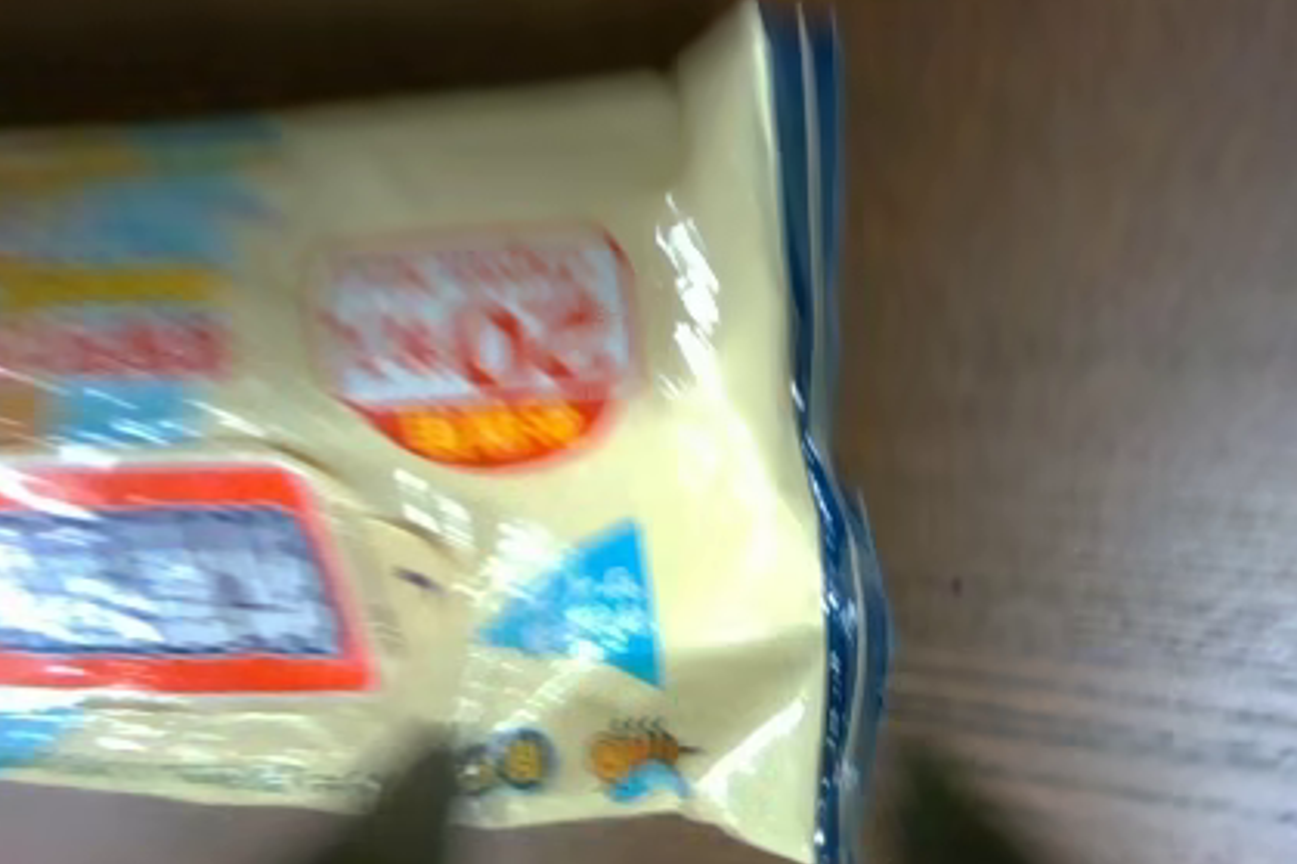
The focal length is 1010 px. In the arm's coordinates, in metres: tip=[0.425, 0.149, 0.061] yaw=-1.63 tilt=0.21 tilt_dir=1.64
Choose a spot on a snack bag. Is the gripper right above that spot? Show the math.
Snack bag: at (295, 459)
Going straight down, the gripper lands at: (732, 550)
Error right in the picture ≈ -0.056 m
Error up in the picture ≈ 0.010 m
Picture right, in the arm's axes = (cos(yaw), sin(yaw)) = (cos(-1.63), sin(-1.63)) = (-0.059, -0.998)
Picture up, in the arm's axes = (-sin(yaw), cos(yaw)) = (0.998, -0.059)
Move = error right × picture right + error up × picture up = -0.056 × (-0.059, -0.998) + 0.010 × (0.998, -0.059) = (0.013, 0.055) m
Goal = tip + move = (0.425, 0.149) + (0.013, 0.055) = (0.438, 0.204) m
Distance to move = √(0.013² + 0.055²) = 0.057 m
Lined up (within 0.02 m)? 0.057 ≥ 0.02, so no
